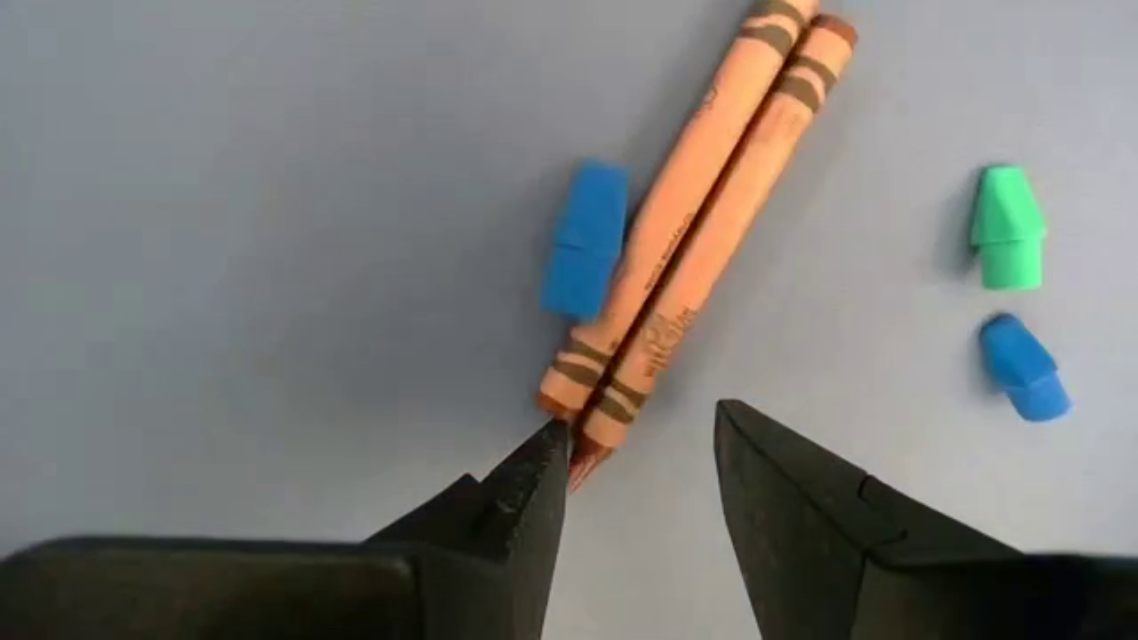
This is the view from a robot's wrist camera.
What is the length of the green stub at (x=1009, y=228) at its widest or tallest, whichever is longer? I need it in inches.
I'd guess 1.0 in.
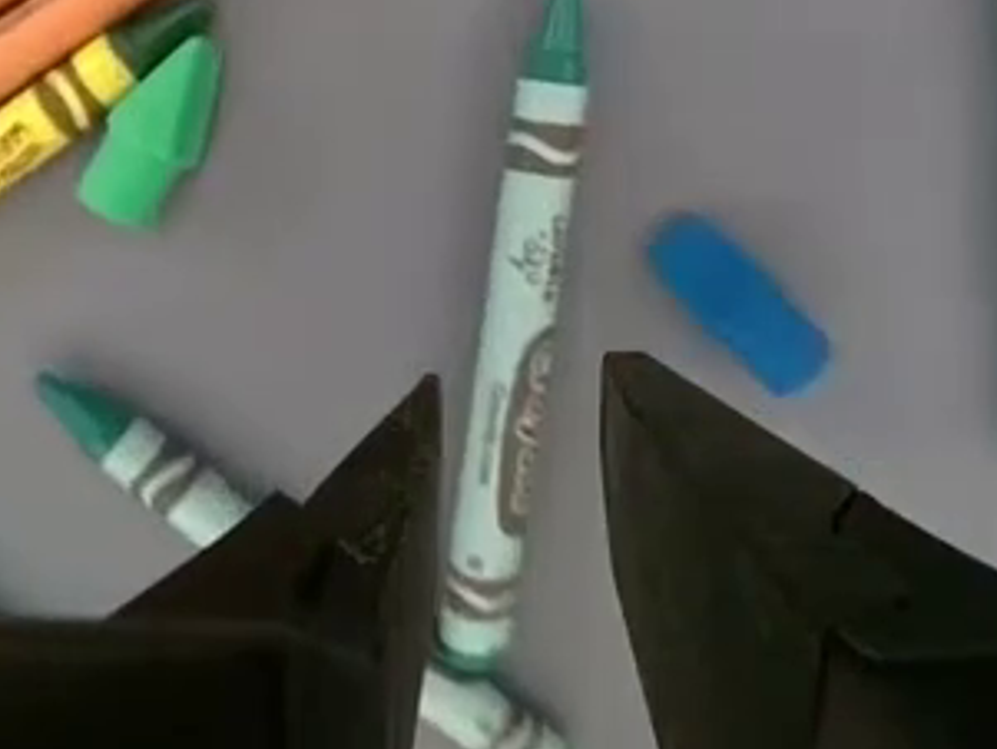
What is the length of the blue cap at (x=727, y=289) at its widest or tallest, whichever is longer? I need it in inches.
I'd guess 1.1 in.
